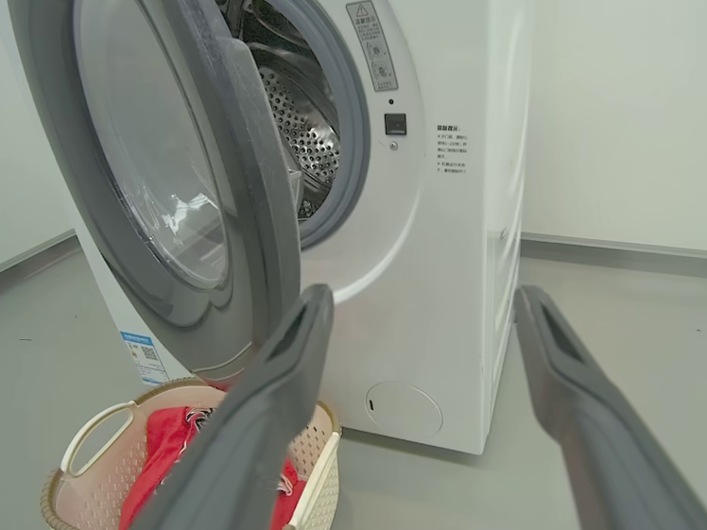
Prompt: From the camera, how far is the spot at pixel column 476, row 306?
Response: 535 mm

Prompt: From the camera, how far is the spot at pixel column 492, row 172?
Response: 484 mm

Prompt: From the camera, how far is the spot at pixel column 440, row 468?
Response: 672 mm

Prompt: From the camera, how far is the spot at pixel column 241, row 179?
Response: 309 mm

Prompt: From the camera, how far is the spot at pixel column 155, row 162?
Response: 615 mm

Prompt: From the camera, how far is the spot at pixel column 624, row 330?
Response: 904 mm

